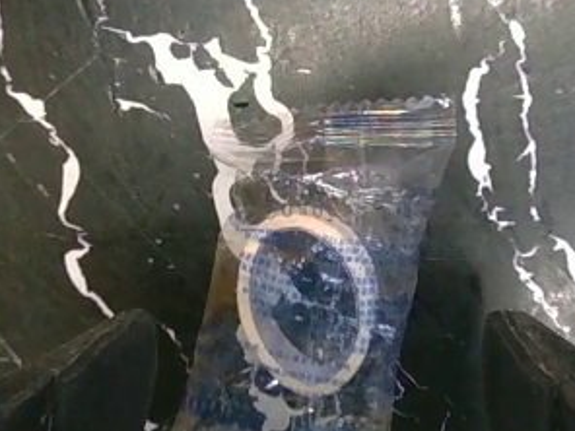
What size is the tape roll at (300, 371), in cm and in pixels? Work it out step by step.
Actual size ≈ 4.0 cm
Edge pixels: (307, 210), (307, 395)
Apparent size = 395 - 210 = 185 px
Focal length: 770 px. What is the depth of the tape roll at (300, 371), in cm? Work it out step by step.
Distance = focal length · actual size / apparent size = 770 · 4.0 / 185 = 16.6 cm
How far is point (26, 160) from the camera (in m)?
0.16
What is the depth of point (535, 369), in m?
0.11
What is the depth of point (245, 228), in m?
0.16
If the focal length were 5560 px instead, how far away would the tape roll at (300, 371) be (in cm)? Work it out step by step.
Distance = focal length · actual size / apparent size = 5560 · 4.0 / 185 = 120.2 cm
